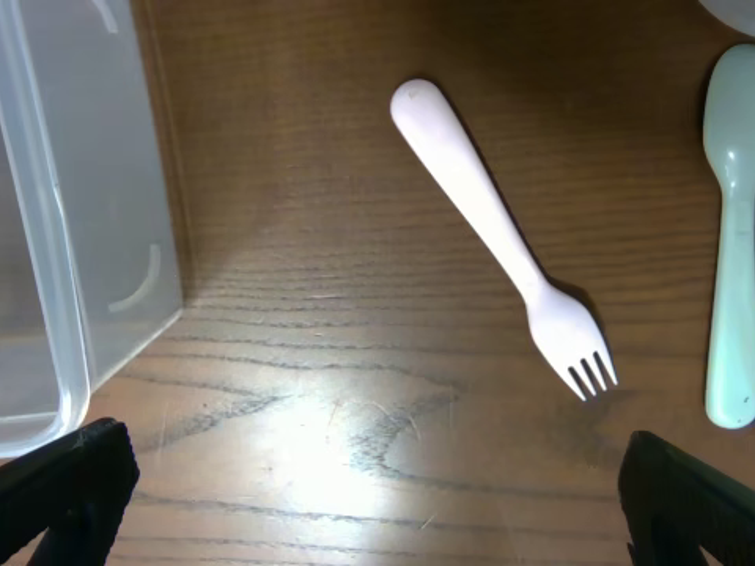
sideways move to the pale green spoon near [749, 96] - Right: 15 cm
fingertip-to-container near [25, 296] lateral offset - Left: 16 cm
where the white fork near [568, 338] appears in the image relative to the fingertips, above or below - Above
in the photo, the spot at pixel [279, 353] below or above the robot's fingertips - Above
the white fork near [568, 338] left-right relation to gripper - Right
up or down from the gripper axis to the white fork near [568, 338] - Down
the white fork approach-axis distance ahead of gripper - 12 cm
